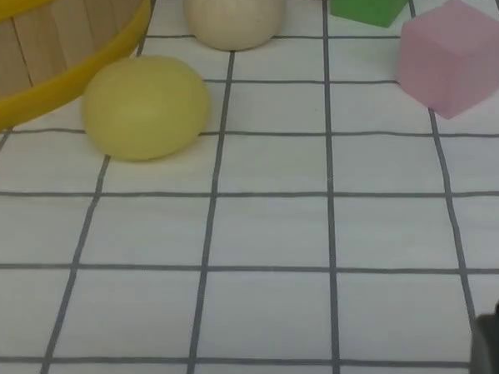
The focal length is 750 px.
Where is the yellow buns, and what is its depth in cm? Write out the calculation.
Location: (144, 107)
Edges: (81, 116), (210, 100)
Size in the image = √((210 − 81)² + (116 − 100)²) = 130 px
Physical size ≈ 5.4 cm
Depth = focal length × physical size ÷ size in the image = 750 × 5.4 ÷ 130 = 31.2 cm
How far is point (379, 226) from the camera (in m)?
0.30
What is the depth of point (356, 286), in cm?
27.7
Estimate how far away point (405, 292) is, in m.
0.28
